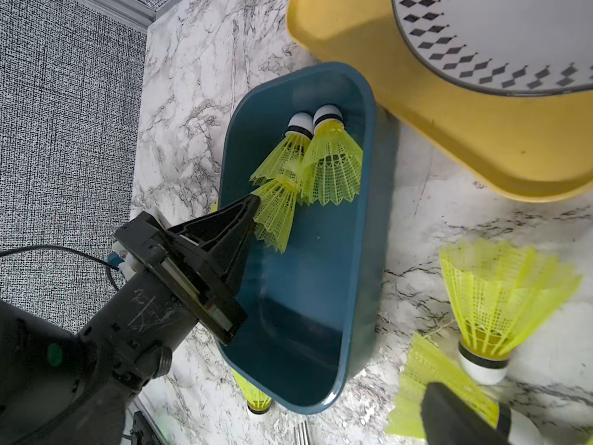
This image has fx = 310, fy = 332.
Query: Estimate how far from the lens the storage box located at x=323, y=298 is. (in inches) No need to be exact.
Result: 12
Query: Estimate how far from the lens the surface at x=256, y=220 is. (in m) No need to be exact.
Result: 0.26
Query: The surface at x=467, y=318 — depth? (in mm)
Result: 184
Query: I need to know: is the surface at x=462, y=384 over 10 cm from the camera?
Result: Yes.
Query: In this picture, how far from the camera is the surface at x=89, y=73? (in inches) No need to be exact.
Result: 25
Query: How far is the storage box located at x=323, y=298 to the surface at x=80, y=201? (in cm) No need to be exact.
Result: 63
